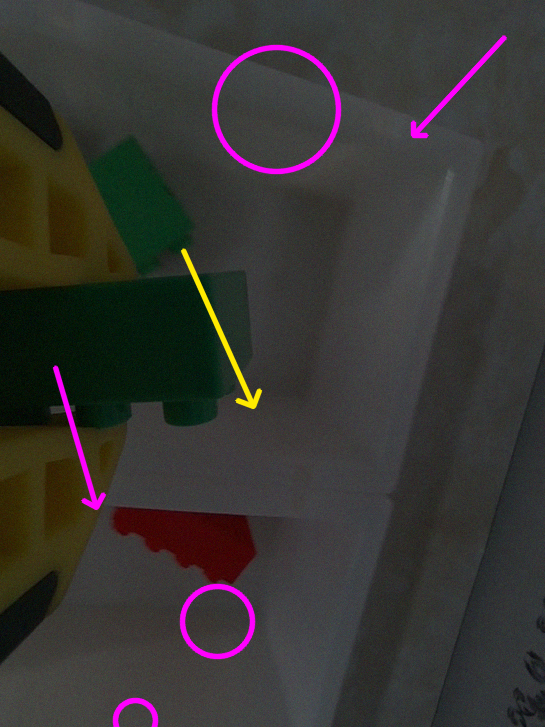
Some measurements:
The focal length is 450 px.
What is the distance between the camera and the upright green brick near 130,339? 6.8 centimetres
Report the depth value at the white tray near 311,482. 14.9 centimetres
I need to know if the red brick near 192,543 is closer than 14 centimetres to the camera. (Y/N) N
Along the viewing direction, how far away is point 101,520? 21.5 centimetres
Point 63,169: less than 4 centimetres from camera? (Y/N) N
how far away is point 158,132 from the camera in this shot 16.1 centimetres
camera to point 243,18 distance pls 18.8 centimetres
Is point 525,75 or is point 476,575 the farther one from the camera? point 476,575
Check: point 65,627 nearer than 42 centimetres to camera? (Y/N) Y
